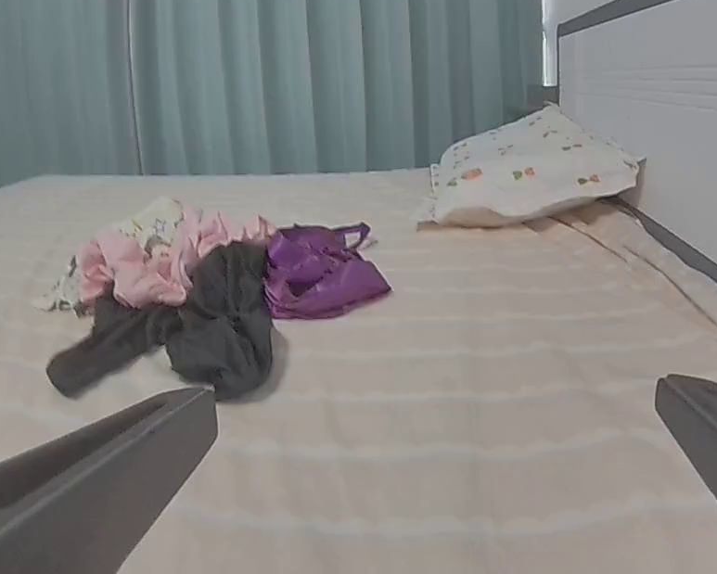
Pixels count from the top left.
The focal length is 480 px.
Question: How far does the camera sit from the spot at (286, 78) in feet? Number only.
Answer: 5.8

Question: Note to self: check how much farther the spot at (144, 97) is from the camera than the spot at (272, 343). (in feet) Number only.
Answer: 4.3

Question: What depth does the camera see the spot at (375, 127) at in feet? Number only.
Answer: 5.9

Question: depth check: the spot at (479, 121) beyond the spot at (65, 338)? (yes/no)
Answer: Yes.

Question: I want to know how far the spot at (692, 44) is from the camera. (in feet) Number only.
Answer: 1.8

Question: Please give distance of the spot at (144, 97) from the spot at (65, 338). (in feet) Number only.
Answer: 5.4

